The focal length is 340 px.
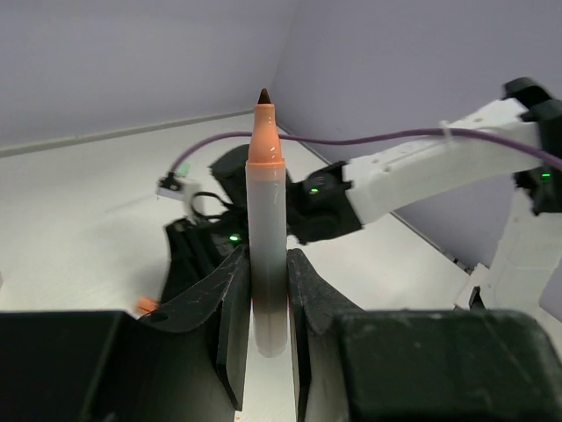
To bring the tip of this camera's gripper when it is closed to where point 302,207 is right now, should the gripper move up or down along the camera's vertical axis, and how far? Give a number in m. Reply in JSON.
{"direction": "up", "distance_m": 0.026}

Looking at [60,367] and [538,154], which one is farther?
[538,154]

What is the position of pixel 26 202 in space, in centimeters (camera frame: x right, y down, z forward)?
(-38.6, -2.0, 51.1)

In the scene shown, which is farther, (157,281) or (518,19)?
(518,19)

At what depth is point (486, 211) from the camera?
2.471ft

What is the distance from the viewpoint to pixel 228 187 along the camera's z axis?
1.218 ft

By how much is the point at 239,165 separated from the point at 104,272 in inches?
10.41

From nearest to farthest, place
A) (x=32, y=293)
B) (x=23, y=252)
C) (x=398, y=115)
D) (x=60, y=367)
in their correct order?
(x=60, y=367), (x=32, y=293), (x=23, y=252), (x=398, y=115)

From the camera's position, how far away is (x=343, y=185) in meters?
0.365

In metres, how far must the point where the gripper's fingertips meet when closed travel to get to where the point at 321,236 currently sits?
0.239

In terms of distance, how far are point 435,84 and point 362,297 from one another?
486mm

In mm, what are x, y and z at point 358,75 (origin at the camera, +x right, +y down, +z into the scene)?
(185, -347, 843)

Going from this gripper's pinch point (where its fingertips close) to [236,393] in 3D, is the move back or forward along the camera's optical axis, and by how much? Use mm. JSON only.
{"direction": "back", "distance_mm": 82}

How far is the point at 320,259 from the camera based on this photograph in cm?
63.6

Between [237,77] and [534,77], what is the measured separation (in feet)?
2.138

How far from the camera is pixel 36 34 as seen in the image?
52.7 centimetres

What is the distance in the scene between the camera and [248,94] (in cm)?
97.4

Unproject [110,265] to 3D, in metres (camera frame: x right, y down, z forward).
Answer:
(-0.245, 0.069, 0.483)

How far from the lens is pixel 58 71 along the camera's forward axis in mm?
581

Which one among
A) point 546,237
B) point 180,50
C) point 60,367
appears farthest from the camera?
point 180,50

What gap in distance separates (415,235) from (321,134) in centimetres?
37.8

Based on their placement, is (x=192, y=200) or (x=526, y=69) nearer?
(x=192, y=200)

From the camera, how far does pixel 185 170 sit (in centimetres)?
66.8

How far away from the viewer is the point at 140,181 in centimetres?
62.3

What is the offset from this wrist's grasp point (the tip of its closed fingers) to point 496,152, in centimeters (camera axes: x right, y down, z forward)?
(20.4, -7.5, 16.7)

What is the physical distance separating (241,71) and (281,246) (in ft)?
2.854

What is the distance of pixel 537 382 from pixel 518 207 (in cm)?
42.0
